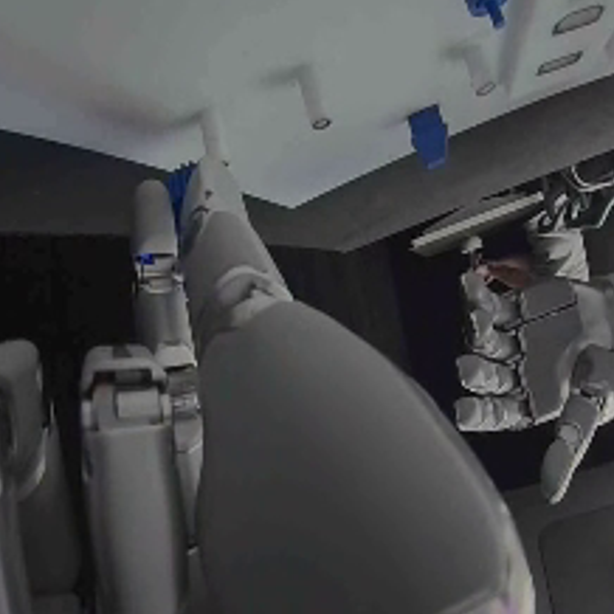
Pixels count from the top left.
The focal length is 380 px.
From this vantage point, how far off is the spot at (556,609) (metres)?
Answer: 1.67 metres
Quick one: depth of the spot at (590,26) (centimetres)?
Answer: 13 centimetres
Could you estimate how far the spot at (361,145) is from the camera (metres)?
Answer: 0.23 metres
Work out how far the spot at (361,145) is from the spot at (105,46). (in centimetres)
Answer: 17 centimetres
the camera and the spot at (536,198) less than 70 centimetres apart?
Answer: nope
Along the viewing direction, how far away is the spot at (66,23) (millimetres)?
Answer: 74 millimetres
